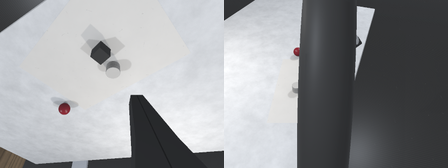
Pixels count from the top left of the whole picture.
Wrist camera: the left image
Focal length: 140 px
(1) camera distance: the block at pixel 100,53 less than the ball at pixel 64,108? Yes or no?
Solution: yes
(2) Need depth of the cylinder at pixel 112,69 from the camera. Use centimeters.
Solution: 35.4cm
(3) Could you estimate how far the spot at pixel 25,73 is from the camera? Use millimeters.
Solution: 398mm
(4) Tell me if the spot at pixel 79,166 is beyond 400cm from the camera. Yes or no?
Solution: no
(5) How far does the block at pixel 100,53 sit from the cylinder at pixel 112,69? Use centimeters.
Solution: 5.9cm
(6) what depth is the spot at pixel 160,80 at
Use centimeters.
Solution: 41.8cm
